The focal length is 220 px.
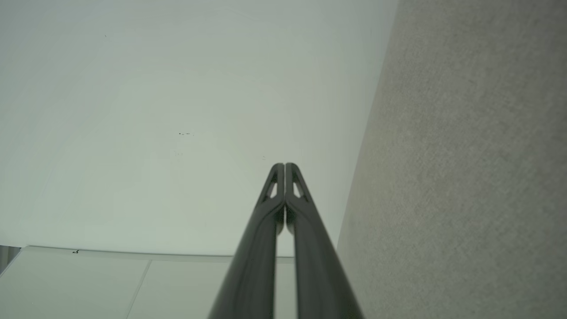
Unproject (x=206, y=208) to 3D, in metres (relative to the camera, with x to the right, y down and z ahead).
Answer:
(-0.305, 0.208, 0.868)

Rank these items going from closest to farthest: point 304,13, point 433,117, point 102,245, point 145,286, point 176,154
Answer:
point 433,117 < point 304,13 < point 176,154 < point 145,286 < point 102,245

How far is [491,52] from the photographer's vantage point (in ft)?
0.466

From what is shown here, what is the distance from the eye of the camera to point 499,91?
137 millimetres

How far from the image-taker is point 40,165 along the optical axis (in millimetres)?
758

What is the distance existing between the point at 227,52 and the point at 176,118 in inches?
10.10

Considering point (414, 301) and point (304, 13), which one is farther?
point (304, 13)

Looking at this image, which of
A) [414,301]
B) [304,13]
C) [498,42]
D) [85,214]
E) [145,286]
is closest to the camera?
[498,42]

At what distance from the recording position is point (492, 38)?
141 mm

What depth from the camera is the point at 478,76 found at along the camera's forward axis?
0.154m

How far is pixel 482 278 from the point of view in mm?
150

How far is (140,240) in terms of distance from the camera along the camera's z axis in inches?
39.91

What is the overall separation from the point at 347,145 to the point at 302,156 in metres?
0.147

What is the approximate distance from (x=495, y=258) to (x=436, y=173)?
0.079m

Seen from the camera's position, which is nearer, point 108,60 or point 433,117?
point 433,117

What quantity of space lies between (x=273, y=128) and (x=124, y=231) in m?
0.887

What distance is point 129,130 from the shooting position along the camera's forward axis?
0.676 meters

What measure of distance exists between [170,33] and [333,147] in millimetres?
540

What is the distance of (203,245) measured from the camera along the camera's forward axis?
101.2 cm

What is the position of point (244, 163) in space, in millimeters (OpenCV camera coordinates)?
(-128, 24, 738)

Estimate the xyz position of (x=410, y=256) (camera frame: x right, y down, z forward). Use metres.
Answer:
(0.144, 0.112, 0.236)

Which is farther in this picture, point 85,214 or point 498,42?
point 85,214

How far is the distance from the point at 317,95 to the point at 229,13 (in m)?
0.292
